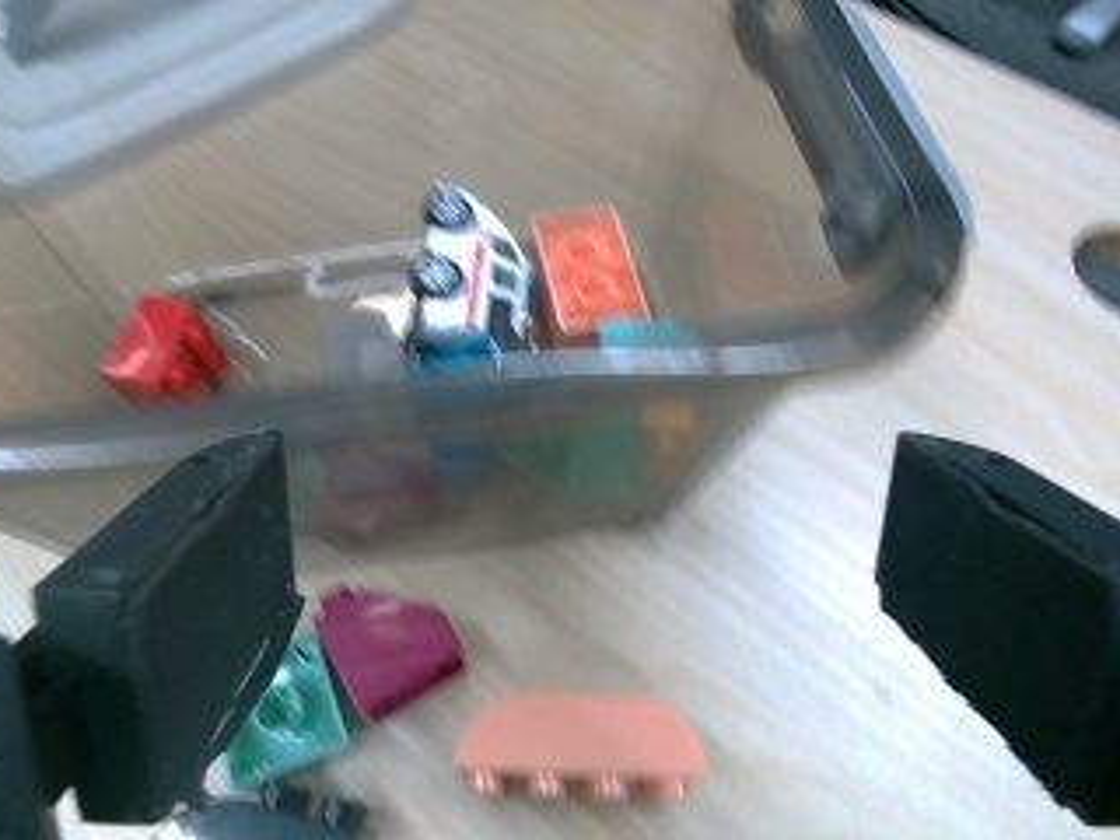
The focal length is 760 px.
### Would you mind estimating how wide the salmon brick is in centimetres? Leave out the unit.
2.6

### How long is the salmon brick in centimetres? Leave out the unit.
6.2

### Need depth of the car from the camera. (in centimetres) Leave out the unit.
24.7

